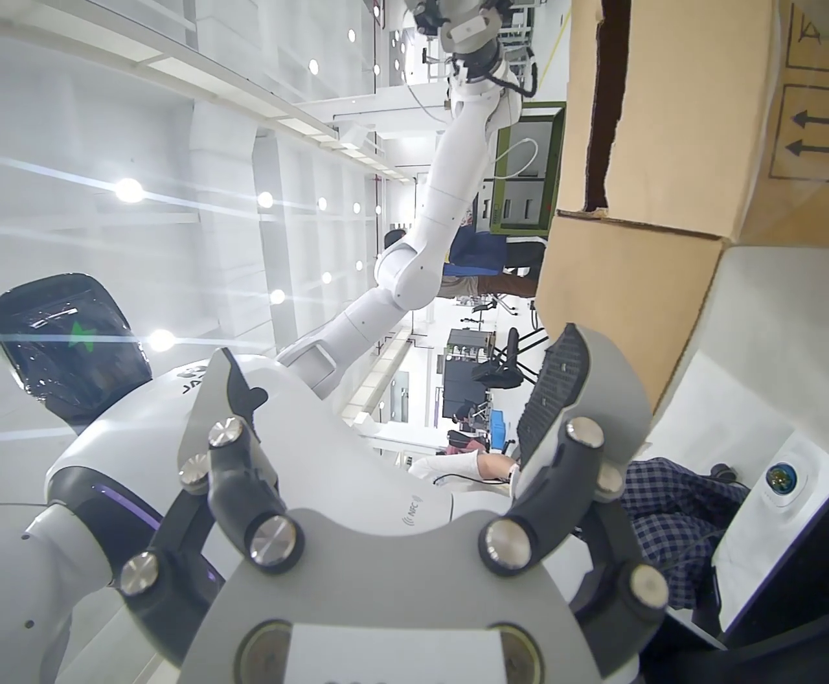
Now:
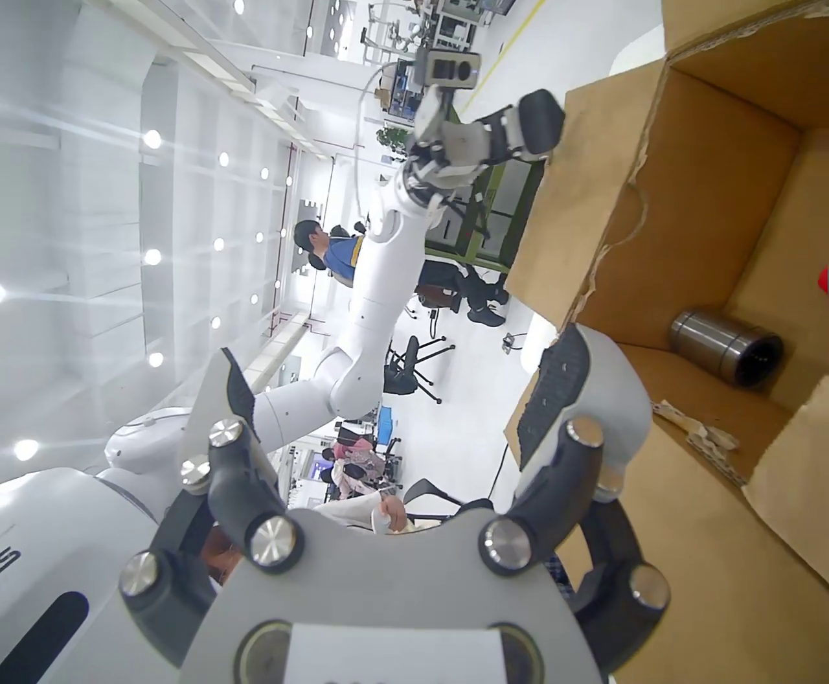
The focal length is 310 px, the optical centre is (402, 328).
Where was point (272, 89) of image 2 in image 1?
[353, 131]
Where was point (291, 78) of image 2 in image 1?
[367, 117]
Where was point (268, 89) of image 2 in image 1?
[349, 132]
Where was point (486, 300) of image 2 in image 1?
hidden
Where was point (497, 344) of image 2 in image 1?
hidden
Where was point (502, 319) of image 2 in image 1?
hidden
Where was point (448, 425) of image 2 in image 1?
hidden
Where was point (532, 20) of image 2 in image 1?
out of view
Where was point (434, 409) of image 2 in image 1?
hidden
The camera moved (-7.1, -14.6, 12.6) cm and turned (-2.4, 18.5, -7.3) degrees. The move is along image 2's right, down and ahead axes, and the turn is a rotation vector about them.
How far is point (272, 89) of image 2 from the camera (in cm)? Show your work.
Same point in image 1: (353, 131)
Lens distortion: too large to triangulate
Depth by eye ~ 410.2 cm
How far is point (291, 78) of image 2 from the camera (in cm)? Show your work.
Same point in image 1: (367, 117)
Lens distortion: too large to triangulate
Depth by eye ~ 395.1 cm
